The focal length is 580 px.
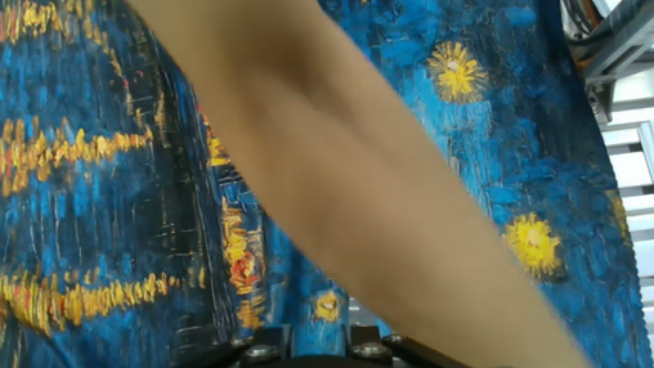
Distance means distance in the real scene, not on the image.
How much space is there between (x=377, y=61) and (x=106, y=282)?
0.322 metres

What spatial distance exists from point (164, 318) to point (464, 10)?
0.399 m

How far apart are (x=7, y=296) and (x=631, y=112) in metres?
0.590

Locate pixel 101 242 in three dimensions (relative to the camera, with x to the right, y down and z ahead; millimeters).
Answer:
(-206, 53, 534)

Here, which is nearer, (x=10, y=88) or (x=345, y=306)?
(x=345, y=306)

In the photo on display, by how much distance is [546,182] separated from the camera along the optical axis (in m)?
0.526

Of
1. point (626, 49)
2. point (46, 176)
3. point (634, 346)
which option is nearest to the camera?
point (626, 49)

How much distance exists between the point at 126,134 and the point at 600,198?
43.8 cm

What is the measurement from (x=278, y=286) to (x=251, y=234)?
0.053 m

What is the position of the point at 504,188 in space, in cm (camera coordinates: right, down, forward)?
(16.0, 0.4, 52.8)

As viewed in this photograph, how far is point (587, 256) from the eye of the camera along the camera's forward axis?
1.688ft

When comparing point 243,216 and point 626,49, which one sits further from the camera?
point 243,216

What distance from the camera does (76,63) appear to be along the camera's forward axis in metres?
0.562

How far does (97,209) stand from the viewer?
539 mm

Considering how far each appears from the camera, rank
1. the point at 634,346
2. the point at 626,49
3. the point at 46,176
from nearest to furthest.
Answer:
the point at 626,49, the point at 634,346, the point at 46,176

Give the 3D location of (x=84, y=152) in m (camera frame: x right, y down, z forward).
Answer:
(-0.228, -0.030, 0.549)

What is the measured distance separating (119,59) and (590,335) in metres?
0.498

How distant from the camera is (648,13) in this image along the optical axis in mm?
402

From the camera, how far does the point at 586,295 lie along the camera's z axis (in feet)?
1.672

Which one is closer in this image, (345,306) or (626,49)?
(626,49)

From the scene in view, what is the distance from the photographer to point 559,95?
53.8cm

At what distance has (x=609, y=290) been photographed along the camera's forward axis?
1.670 ft

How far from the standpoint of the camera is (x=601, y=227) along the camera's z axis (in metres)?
0.517
